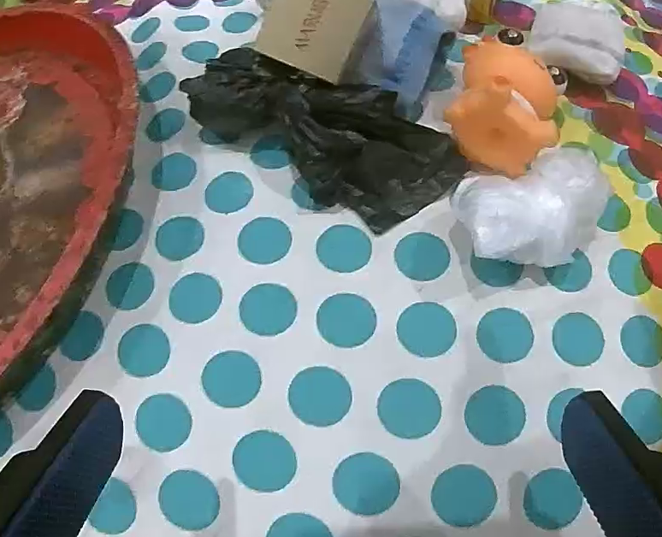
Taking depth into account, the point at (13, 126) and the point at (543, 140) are 0.31 metres apart.
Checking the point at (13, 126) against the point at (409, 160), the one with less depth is the point at (409, 160).
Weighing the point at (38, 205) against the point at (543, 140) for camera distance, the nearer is the point at (543, 140).
